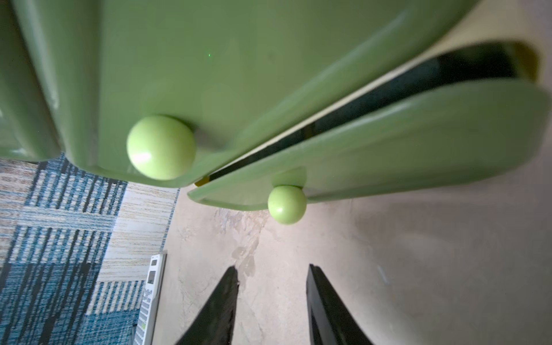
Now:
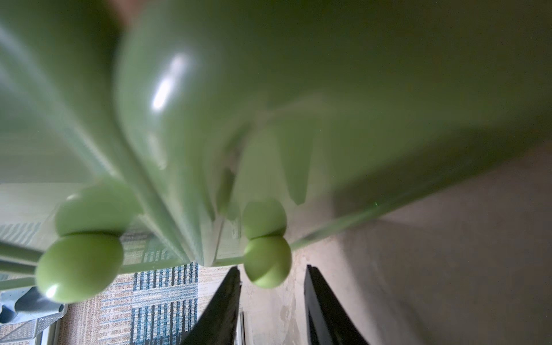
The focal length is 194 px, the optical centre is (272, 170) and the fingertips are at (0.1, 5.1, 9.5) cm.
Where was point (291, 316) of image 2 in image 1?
[248, 254]
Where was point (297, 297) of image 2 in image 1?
[261, 240]
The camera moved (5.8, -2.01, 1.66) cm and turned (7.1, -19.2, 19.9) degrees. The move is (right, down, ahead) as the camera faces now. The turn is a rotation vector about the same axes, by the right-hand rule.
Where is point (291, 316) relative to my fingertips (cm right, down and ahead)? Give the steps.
Match in image 1: (248, 254)
Lens distortion: small
With the camera's turn undone = (248, 254) rotated by (-7.1, 19.2, -19.9) degrees = (352, 280)
Parallax in x = 352 - 291 = 61 px
Pixels from centre = 352 - 272 = 80 px
Depth = (focal length * move right - pixels from centre * move ahead) / parallax = (194 * 5.8 - 80 * 1.66) / 61 = (1125.2 - 132.8) / 61 = 992.4 / 61 = 16.3 cm
Right of the camera: about 1.6 cm
Down from the camera: about 11.4 cm
Offset = (right, down, depth) - fingertips = (1.6, 11.4, 16.3) - (0.1, 5.1, 9.5) = (1.5, 6.3, 6.8) cm
Between the fingers? no
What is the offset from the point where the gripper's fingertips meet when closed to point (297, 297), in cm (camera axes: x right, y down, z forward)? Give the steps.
Match in image 1: (261, 240)
Lens distortion: small
With the camera's turn undone = (261, 240) rotated by (-7.1, 19.2, -19.9) degrees = (360, 261)
Parallax in x = 360 - 297 = 63 px
Pixels from centre = 360 - 272 = 88 px
Depth = (focal length * move right - pixels from centre * move ahead) / parallax = (194 * 5.8 - 88 * 1.66) / 63 = (1125.2 - 146.08) / 63 = 979.12 / 63 = 15.5 cm
Right of the camera: about 2.0 cm
Down from the camera: about 9.4 cm
Offset = (right, down, depth) - fingertips = (2.0, 9.4, 15.5) - (0.1, 5.1, 9.5) = (1.9, 4.3, 6.0) cm
Between the fingers? no
